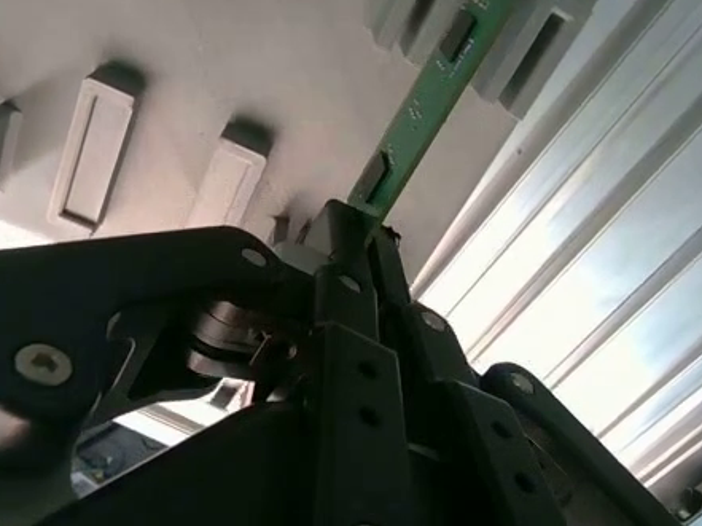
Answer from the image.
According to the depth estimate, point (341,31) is 20 cm from the camera.
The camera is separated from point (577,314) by 27 cm.
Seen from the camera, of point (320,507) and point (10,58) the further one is point (10,58).
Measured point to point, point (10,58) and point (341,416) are 19 cm apart.
